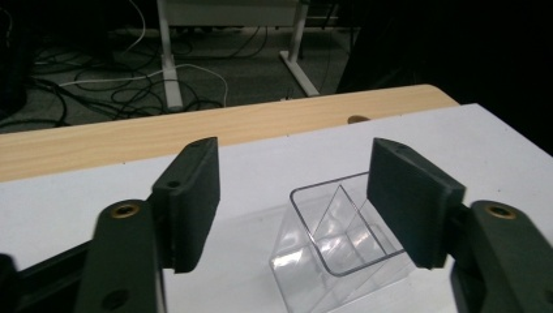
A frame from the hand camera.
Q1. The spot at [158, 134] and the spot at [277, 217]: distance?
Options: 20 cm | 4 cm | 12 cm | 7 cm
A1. 20 cm

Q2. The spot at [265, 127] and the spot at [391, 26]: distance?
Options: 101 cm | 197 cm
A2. 101 cm

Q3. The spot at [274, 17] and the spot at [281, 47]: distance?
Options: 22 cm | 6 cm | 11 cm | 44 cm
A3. 44 cm

